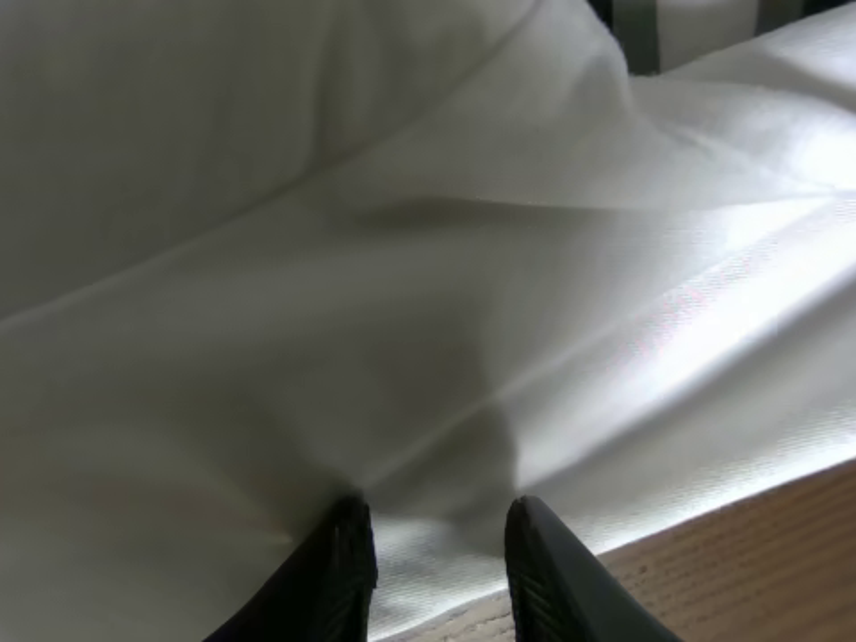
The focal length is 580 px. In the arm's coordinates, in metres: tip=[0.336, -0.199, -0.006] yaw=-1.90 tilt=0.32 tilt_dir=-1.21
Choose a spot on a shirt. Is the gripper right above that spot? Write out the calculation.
Shirt: at (402, 268)
Where the gripper would land: (432, 523)
Gap right in the picture ~ -0.005 m
Gap up in the picture ~ 0.043 m
Picture right, in the arm's axes = (cos(yaw), sin(yaw)) = (cos(-1.90), sin(-1.90)) = (-0.323, -0.946)
Picture up, in the arm's axes = (-sin(yaw), cos(yaw)) = (0.946, -0.323)
Move = gap right * picture right + gap up * picture up = -0.005 * (-0.323, -0.946) + 0.043 * (0.946, -0.323) = (0.042, -0.009) m
New position = tip + move = (0.336, -0.199) + (0.042, -0.009) = (0.378, -0.208) m
Distance to move = sqrt(0.042**2 + (-0.009)**2) = 0.043 m
Lined up (within 0.02 m)? 0.043 >= 0.02, so no
